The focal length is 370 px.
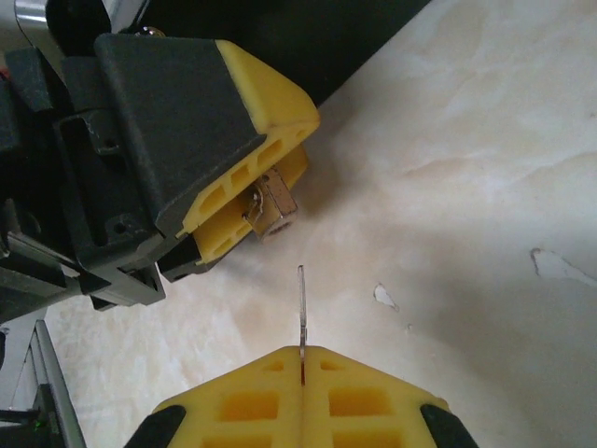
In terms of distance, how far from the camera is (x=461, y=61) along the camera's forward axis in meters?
0.126

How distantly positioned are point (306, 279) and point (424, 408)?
0.319ft

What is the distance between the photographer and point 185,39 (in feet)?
0.354

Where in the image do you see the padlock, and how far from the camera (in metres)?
(271,211), 0.124 metres

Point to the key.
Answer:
(303, 306)

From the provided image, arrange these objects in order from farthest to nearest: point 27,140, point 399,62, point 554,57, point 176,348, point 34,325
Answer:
1. point 34,325
2. point 176,348
3. point 399,62
4. point 554,57
5. point 27,140

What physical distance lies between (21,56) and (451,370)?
14.3cm

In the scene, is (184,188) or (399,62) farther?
(399,62)

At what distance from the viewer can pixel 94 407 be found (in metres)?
0.317

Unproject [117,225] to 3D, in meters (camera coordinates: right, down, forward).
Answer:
(-0.049, -0.001, 0.098)

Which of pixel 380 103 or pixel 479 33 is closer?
pixel 479 33

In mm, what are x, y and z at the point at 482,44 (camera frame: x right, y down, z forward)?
(61, -61, 121)

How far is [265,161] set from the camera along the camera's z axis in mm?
117

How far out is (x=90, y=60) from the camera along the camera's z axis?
109 millimetres

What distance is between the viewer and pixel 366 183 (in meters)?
0.145

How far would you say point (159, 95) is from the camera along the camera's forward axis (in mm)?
101

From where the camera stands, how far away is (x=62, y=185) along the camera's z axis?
0.313 ft

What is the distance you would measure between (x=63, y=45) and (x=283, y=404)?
144 millimetres

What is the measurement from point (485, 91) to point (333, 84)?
0.241 ft
